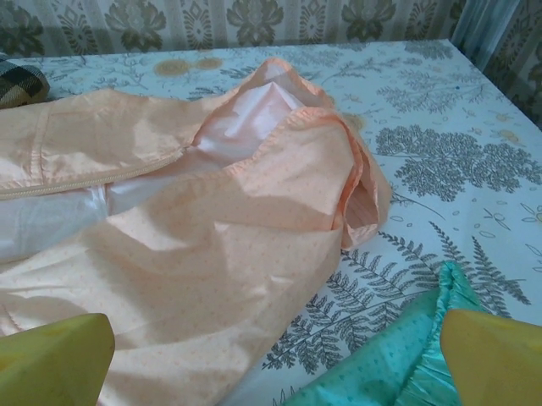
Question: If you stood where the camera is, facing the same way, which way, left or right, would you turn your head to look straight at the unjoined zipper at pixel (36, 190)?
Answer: left

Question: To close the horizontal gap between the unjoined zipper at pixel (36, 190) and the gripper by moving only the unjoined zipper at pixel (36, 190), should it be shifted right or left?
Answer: right

